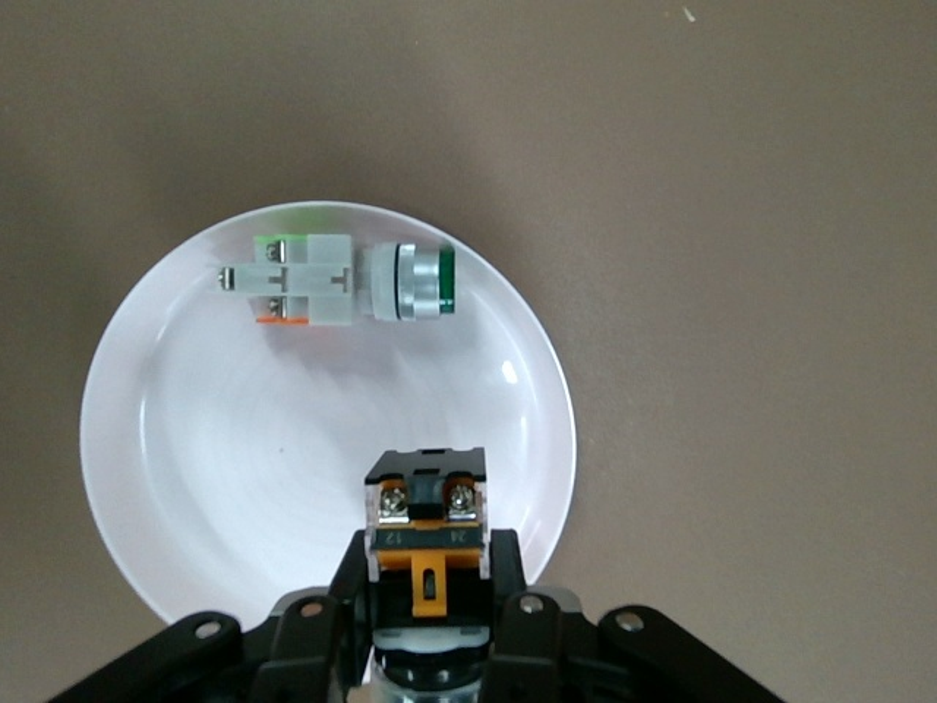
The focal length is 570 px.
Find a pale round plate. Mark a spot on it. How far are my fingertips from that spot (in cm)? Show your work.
Where the fingertips would meet: pixel (434, 560), depth: about 16.4 cm
Pale round plate: pixel (236, 432), depth: about 22.2 cm
Ahead = object depth - fingertip depth = 22.2 - 16.4 = 5.8 cm
Right of the fingertips: about -8.2 cm
Down from the fingertips: about -2.9 cm
Straight-line distance = sqrt(ahead^2 + right^2 + down^2) = sqrt(5.8^2 + (-8.2)^2 + (-2.9)^2) = 10.5 cm
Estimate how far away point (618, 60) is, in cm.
21.1
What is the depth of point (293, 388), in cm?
22.0
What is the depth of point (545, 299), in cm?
22.1
